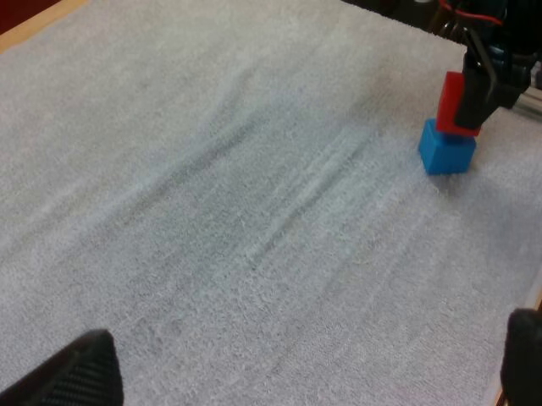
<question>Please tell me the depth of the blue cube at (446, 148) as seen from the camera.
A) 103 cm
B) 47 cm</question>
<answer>B</answer>
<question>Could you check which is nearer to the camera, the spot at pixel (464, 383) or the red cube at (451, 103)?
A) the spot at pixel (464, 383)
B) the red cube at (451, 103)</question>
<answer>A</answer>
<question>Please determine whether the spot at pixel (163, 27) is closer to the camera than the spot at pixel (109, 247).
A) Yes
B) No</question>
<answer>B</answer>
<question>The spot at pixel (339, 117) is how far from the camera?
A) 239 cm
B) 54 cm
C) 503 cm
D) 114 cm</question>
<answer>B</answer>
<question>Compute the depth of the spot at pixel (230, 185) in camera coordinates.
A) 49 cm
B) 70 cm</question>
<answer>A</answer>
